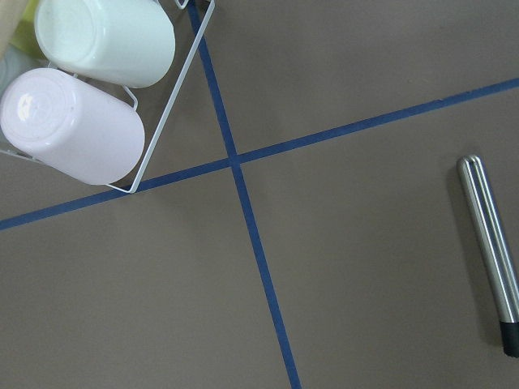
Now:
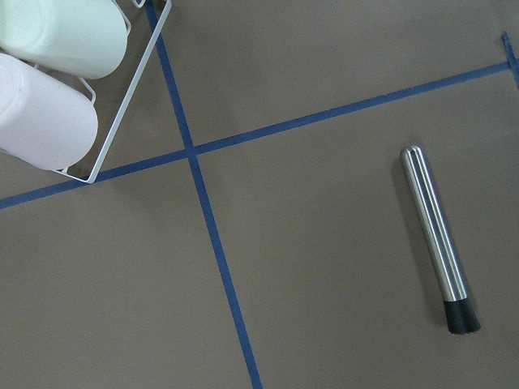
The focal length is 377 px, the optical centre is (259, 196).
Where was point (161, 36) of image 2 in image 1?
[204, 38]
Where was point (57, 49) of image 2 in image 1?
[108, 62]
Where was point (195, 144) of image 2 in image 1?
[238, 153]
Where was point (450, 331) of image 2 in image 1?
[506, 353]
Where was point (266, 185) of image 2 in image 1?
[312, 196]
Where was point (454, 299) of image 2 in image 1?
[512, 320]
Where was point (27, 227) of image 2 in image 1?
[69, 237]
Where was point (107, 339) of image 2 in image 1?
[150, 352]
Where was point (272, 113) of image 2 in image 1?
[319, 119]
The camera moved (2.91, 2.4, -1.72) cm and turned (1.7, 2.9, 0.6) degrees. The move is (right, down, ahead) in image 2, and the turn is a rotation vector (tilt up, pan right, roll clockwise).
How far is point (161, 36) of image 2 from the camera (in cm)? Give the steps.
In image 1: (204, 38)
Lens distortion: small
Without the rotation = (204, 38) rotated by (-1.7, -2.9, -0.6) degrees = (184, 50)
Shift in x = 184 - 161 = 23 px
Pixels from centre = 184 - 259 = -75 px
Depth = (focal length · move right - pixels from centre · move ahead) / shift = (377 · 2.91 - (-75) · (-1.72)) / 23 = (1097.07 - 129) / 23 = 968.07 / 23 = 42.1 cm
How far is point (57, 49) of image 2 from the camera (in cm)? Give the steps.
In image 1: (108, 62)
Lens distortion: small
Without the rotation = (108, 62) rotated by (-1.7, -2.9, -0.6) degrees = (86, 73)
Shift in x = 86 - 57 = 29 px
Pixels from centre = 86 - 259 = -173 px
Depth = (focal length · move right - pixels from centre · move ahead) / shift = (377 · 2.91 - (-173) · (-1.72)) / 29 = (1097.07 - 297.56) / 29 = 799.51 / 29 = 27.6 cm
